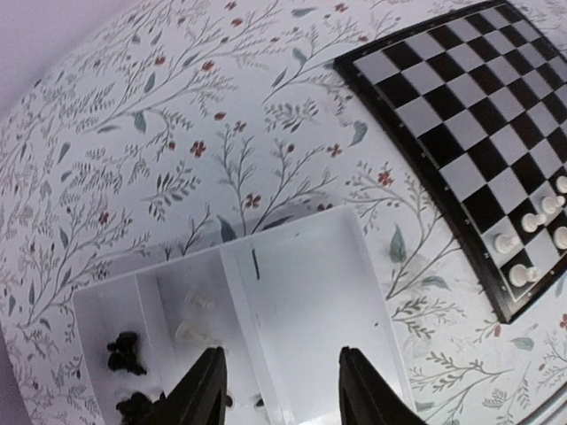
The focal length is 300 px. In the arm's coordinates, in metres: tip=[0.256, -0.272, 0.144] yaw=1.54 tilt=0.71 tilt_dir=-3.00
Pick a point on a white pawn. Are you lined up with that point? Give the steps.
White pawn: pixel (505, 243)
Going straight down, the gripper lands at: (308, 318)
Offset right in the image ≈ 0.159 m
Offset up in the image ≈ 0.049 m
Image right, in the arm's axes = (cos(yaw), sin(yaw)) = (cos(1.54), sin(1.54)) = (0.031, 1.000)
Image up, in the arm's axes = (-sin(yaw), cos(yaw)) = (-1.000, 0.031)
Move = offset right * image right + offset up * image up = 0.159 * (0.031, 1.000) + 0.049 * (-1.000, 0.031) = (-0.044, 0.161) m
Goal = tip + move = (0.256, -0.272) + (-0.044, 0.161) = (0.212, -0.111) m
Distance to move = sqrt((-0.044)^2 + 0.161^2) = 0.167 m
Lined up (within 0.02 m)? 0.167 >= 0.02, so no
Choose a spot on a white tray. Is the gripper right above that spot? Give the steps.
White tray: pixel (284, 323)
Going straight down, the gripper lands at: (308, 318)
Offset right in the image ≈ -0.019 m
Offset up in the image ≈ -0.005 m
Image right, in the arm's axes = (cos(yaw), sin(yaw)) = (cos(1.54), sin(1.54)) = (0.031, 1.000)
Image up, in the arm's axes = (-sin(yaw), cos(yaw)) = (-1.000, 0.031)
Move = offset right * image right + offset up * image up = -0.019 * (0.031, 1.000) + (-0.005) * (-1.000, 0.031) = (0.004, -0.019) m
Goal = tip + move = (0.256, -0.272) + (0.004, -0.019) = (0.260, -0.291) m
Distance to move = sqrt(0.004^2 + (-0.019)^2) = 0.019 m
Lined up (within 0.02 m)? 0.019 < 0.02, so yes
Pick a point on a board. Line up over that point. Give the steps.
Board: pixel (465, 88)
Going straight down, the gripper lands at: (308, 318)
Offset right in the image ≈ 0.157 m
Offset up in the image ≈ 0.195 m
Image right, in the arm's axes = (cos(yaw), sin(yaw)) = (cos(1.54), sin(1.54)) = (0.031, 1.000)
Image up, in the arm's axes = (-sin(yaw), cos(yaw)) = (-1.000, 0.031)
Move = offset right * image right + offset up * image up = 0.157 * (0.031, 1.000) + 0.195 * (-1.000, 0.031) = (-0.190, 0.163) m
Goal = tip + move = (0.256, -0.272) + (-0.190, 0.163) = (0.066, -0.109) m
Distance to move = sqrt((-0.190)^2 + 0.163^2) = 0.250 m
Lined up to begin with (within 0.02 m)? 0.250 >= 0.02, so no
